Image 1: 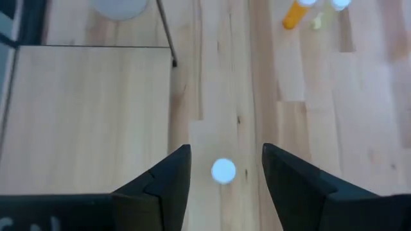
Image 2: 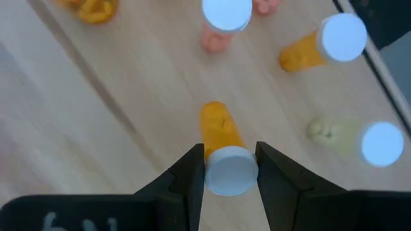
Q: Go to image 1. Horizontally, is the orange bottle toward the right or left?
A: right
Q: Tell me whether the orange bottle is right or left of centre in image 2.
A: left
